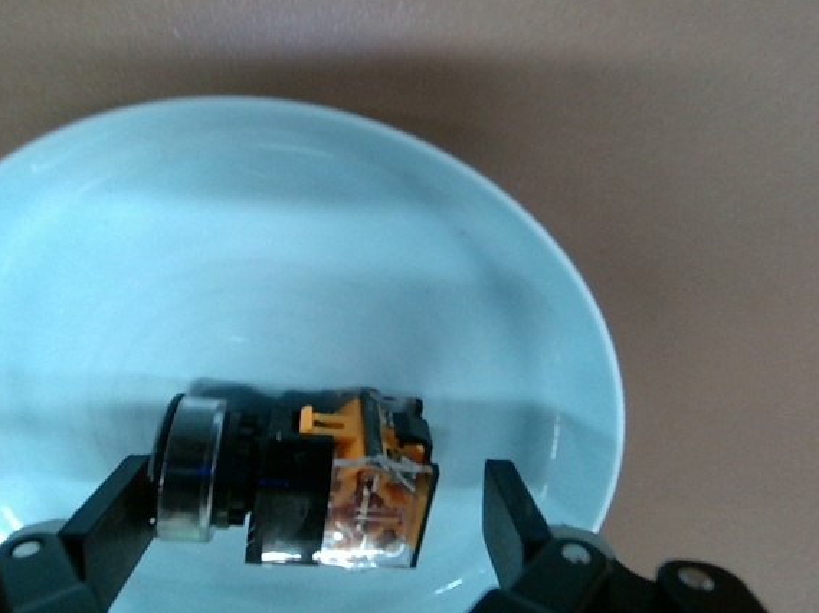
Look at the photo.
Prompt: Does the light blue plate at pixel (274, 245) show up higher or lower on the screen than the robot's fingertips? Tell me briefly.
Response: The light blue plate at pixel (274, 245) is higher in the shot.

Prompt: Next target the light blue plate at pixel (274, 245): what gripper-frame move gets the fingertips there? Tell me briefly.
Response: The move is 1.1cm to the left, 6.8cm up and 1.9cm back.

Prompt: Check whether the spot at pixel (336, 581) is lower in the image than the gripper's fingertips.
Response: Yes.

